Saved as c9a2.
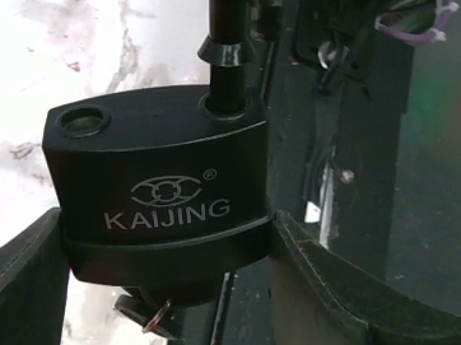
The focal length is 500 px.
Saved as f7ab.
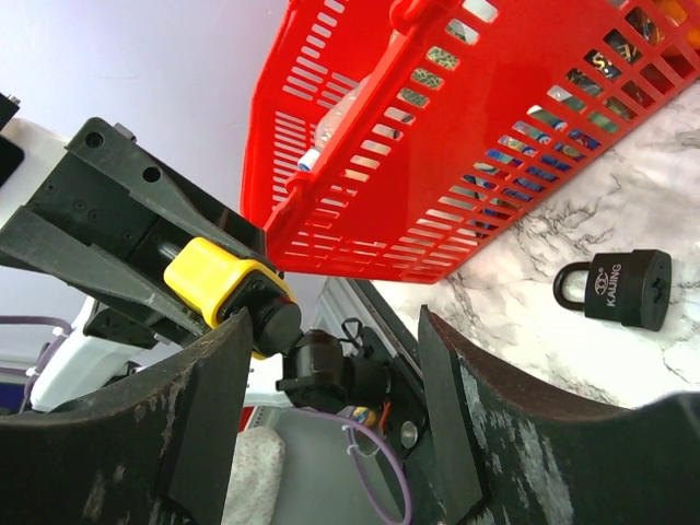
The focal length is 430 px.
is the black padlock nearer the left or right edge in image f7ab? right
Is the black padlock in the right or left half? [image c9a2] left
